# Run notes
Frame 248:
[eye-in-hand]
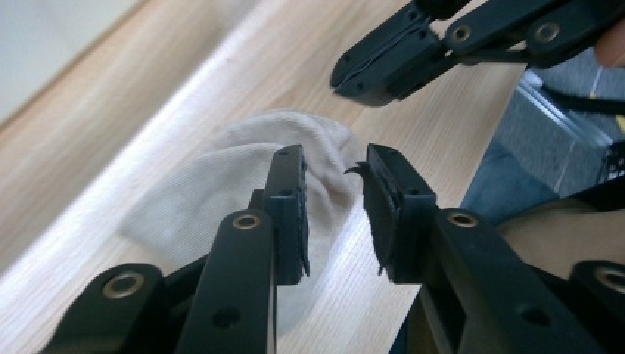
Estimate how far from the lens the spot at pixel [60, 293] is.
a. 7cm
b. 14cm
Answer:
b
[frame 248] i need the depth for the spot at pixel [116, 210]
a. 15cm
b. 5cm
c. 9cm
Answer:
a
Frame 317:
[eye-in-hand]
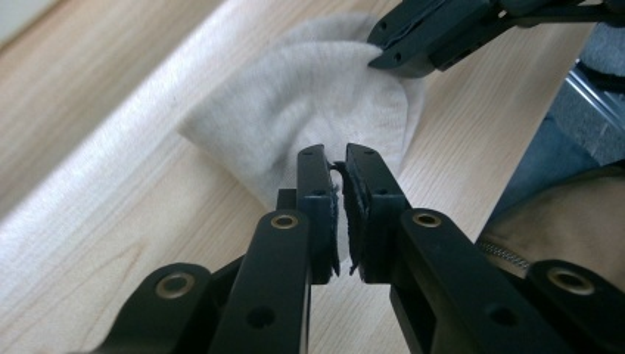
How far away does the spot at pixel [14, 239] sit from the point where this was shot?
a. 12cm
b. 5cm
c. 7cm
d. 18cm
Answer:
a
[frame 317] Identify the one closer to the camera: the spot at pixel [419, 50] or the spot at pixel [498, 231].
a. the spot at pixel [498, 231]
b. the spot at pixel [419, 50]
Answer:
b
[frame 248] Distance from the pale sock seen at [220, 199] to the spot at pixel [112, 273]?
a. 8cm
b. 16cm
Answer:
a
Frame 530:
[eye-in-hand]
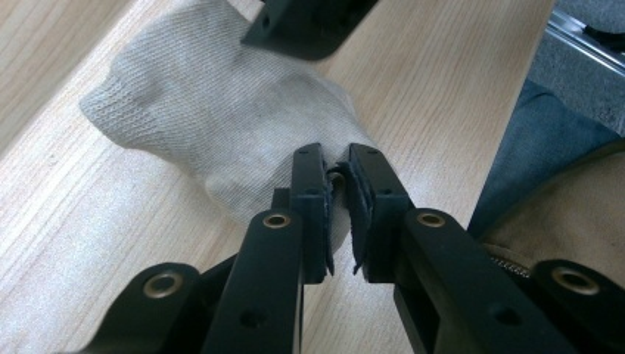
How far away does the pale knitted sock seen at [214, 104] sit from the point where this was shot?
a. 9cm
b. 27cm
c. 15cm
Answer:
a
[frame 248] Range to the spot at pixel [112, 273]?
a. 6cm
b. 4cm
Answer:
a
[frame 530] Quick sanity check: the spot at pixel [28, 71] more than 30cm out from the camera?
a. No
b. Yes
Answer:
a
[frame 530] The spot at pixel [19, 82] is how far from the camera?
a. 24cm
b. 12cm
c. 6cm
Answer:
b
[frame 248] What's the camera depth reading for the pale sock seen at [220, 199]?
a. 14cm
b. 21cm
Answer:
a
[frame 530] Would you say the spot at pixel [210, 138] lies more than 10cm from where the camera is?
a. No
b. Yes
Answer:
a
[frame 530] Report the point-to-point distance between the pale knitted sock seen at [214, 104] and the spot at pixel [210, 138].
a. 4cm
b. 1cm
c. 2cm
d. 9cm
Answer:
b
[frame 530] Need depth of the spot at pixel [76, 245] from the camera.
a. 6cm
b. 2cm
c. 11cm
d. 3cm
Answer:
c
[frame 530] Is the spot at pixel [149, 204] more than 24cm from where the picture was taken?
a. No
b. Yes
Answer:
a
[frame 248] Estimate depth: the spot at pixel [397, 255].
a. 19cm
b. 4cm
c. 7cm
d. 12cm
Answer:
c
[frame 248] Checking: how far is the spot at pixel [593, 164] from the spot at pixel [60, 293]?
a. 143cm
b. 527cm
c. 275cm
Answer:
a
